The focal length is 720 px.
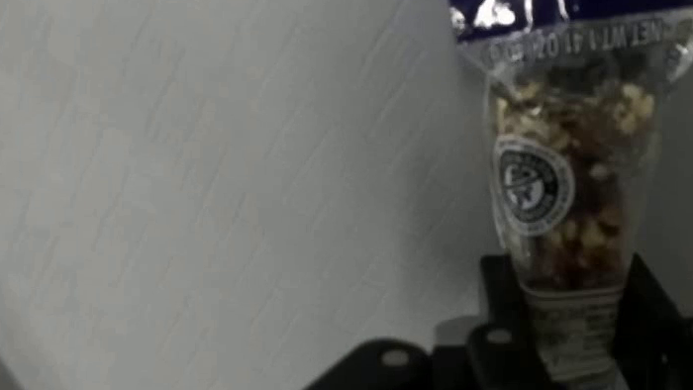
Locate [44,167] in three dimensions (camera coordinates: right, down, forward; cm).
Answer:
(-6.6, -0.6, 16.8)

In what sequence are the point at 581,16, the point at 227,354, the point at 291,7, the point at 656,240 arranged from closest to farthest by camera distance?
the point at 581,16
the point at 291,7
the point at 656,240
the point at 227,354

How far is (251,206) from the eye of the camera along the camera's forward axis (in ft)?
0.56

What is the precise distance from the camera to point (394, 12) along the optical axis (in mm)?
147

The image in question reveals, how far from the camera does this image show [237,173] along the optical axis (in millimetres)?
167

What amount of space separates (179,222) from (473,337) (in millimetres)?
81

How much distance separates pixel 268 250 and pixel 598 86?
8.8cm

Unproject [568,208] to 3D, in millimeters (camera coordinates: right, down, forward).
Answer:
(42, 2, 133)

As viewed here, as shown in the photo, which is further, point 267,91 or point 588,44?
point 267,91

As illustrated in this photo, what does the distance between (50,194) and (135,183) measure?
0.02m

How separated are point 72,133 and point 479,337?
0.10 m

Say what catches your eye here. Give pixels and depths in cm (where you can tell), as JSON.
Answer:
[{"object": "clear-wrapped nut bar", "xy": [573, 172]}, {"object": "grey tray", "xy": [188, 125], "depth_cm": 16.2}]

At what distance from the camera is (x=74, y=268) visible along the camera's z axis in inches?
7.14

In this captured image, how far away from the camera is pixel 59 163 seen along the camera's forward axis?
168 millimetres

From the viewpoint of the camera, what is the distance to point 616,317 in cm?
14.5

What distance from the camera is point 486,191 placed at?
16.6 cm

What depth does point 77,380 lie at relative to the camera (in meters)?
0.20

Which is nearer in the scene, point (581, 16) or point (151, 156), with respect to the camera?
point (581, 16)
